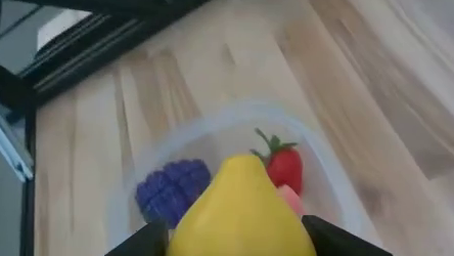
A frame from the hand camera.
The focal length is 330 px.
Operator: If something moved straight from the lens to each object at the same pace, which trip, to the strawberry located at <285, 165> or the yellow pear-shaped toy fruit located at <240, 254>, would be quicker?
Robot: The yellow pear-shaped toy fruit
Operator: Counting pixel rows from the top of the image, which of the strawberry located at <285, 165> or the yellow pear-shaped toy fruit located at <240, 254> has the higher row index?
Robot: The yellow pear-shaped toy fruit
